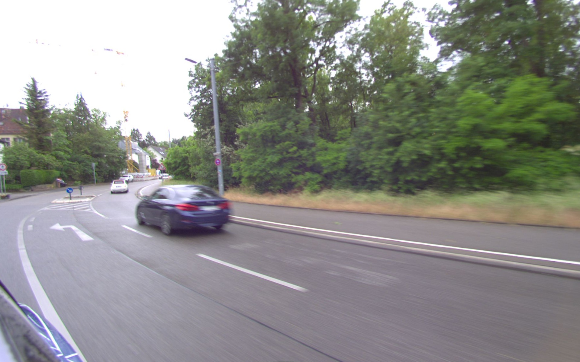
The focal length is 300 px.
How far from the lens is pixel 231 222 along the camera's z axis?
7919mm

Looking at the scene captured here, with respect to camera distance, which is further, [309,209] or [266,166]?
[266,166]

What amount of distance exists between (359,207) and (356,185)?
7.48 metres

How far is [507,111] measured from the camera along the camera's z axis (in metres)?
10.9

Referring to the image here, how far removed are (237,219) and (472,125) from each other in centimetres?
929

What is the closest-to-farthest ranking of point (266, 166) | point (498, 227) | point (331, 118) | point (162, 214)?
point (498, 227) → point (162, 214) → point (266, 166) → point (331, 118)

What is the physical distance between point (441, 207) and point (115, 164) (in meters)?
67.4

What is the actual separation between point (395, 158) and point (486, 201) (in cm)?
473

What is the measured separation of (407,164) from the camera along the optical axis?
12844 mm

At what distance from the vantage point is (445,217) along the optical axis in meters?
8.84

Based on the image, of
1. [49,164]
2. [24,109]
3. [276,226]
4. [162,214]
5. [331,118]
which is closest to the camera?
[162,214]

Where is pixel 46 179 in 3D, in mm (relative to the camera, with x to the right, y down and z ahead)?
(-32584, -6, 40992)

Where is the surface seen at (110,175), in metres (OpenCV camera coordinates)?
(-37.15, -0.98, 64.08)

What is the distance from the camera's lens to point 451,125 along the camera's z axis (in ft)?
43.4

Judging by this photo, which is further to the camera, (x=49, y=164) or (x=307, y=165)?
(x=49, y=164)

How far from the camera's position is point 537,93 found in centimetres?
1159

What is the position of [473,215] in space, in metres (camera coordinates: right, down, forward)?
(5.37, 0.99, 8.60)

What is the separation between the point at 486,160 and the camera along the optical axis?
1168 centimetres

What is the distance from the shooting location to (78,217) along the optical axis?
13950 mm

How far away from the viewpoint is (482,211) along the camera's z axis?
8.59m

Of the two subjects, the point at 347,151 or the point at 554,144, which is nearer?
the point at 554,144

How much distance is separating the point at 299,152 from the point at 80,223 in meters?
12.8

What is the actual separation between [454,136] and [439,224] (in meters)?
5.11
